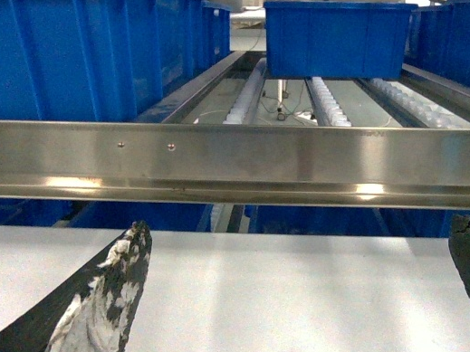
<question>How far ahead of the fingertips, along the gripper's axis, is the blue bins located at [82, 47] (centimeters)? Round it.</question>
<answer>~30 cm</answer>
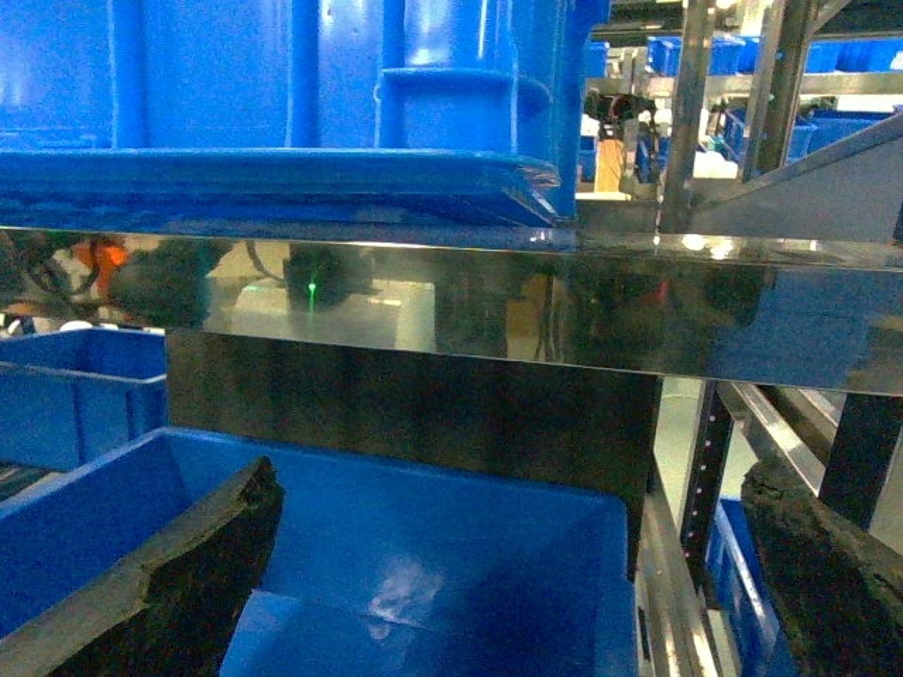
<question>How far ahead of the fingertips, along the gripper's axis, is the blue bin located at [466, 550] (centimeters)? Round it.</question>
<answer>~27 cm</answer>
